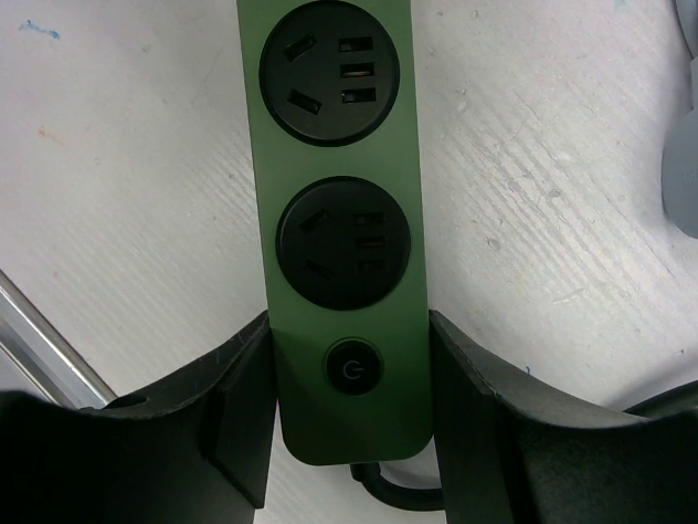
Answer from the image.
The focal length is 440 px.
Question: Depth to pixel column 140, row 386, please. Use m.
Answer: I'd say 0.17 m.

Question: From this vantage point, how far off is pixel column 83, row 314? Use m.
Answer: Depth: 0.17 m.

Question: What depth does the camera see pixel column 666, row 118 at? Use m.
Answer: 0.13 m.

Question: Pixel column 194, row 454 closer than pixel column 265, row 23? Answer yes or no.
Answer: Yes

